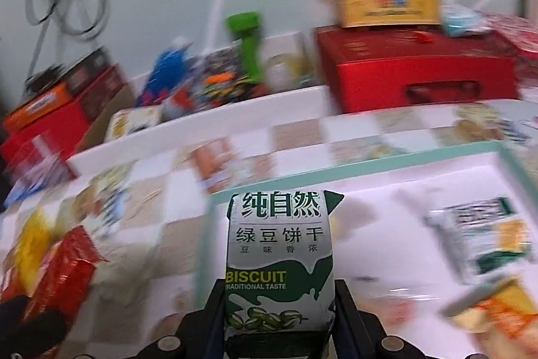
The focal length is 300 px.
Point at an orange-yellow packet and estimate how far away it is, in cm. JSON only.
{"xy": [497, 336], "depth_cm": 12.5}
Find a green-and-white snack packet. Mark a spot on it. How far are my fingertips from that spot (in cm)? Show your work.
Where the fingertips would meet: pixel (278, 291), depth ≈ 12.9 cm
Green-and-white snack packet: pixel (280, 259), depth ≈ 11.0 cm
Ahead = object depth - fingertip depth = 11.0 - 12.9 = -1.9 cm
Right of the fingertips ≈ 0.1 cm
Down from the fingertips ≈ -1.8 cm
Distance = √(ahead² + right² + down²) = √((-1.9)² + 0.1² + (-1.8)²) = 2.6 cm
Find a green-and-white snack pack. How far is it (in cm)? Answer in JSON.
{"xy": [484, 237], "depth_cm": 17.6}
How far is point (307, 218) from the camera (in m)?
0.121
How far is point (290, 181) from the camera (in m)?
0.264
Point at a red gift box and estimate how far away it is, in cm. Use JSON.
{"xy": [386, 67], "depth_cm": 38.0}
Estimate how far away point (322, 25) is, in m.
0.552
